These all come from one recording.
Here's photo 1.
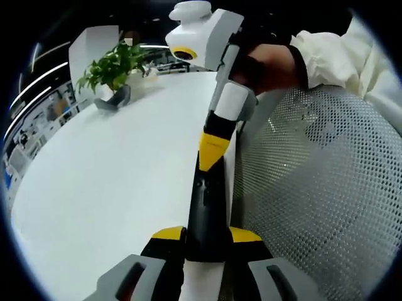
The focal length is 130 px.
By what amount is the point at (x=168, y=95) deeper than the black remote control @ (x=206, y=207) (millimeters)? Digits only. 343
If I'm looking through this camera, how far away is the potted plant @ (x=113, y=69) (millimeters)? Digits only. 339
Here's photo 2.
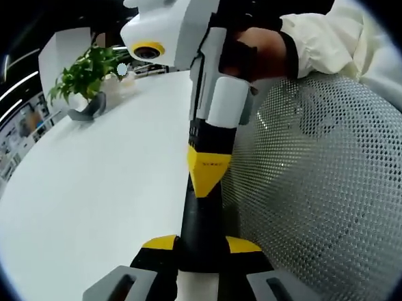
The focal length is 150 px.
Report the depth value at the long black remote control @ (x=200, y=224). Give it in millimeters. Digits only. 102
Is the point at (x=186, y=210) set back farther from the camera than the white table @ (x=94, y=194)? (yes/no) no
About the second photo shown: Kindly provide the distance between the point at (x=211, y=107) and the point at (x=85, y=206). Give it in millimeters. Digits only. 203
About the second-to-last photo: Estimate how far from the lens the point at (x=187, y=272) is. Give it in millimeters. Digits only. 89
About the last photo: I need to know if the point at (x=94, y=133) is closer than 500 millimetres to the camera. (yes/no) yes
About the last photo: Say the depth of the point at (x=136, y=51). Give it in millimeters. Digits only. 87
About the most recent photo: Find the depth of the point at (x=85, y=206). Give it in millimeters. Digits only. 142
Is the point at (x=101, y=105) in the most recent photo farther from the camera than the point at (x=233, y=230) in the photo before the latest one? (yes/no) yes
